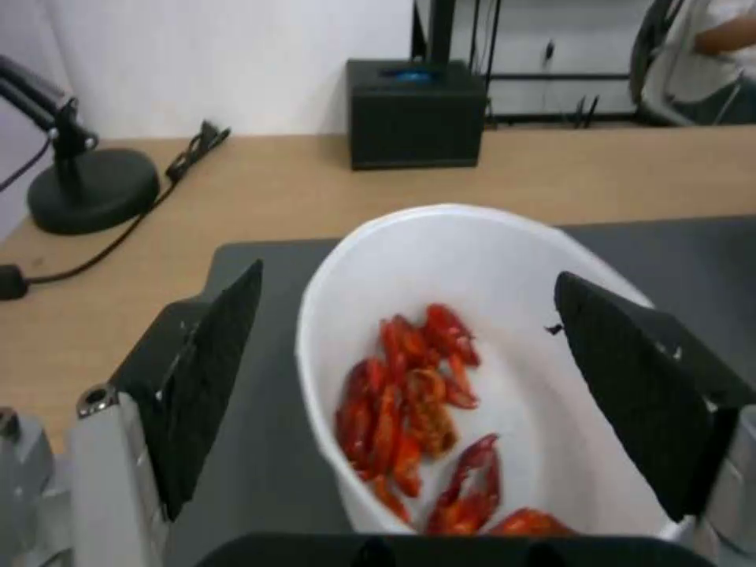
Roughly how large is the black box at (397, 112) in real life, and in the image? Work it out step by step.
True size ≈ 20.3 cm
Edges: (348, 114), (484, 111)
Apparent size = √((484 - 348)² + (114 - 111)²) = 136 px
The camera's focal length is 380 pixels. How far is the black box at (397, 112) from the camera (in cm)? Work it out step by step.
Distance = focal length × true size / apparent size = 380 × 20.3 / 136 = 56.7 cm
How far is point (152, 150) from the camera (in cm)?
62.5
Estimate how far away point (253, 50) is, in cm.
62.4
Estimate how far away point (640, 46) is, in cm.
198.6
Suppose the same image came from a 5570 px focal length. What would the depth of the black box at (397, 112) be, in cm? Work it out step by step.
Distance = focal length × true size / apparent size = 5570 × 20.3 / 136 = 831.4 cm
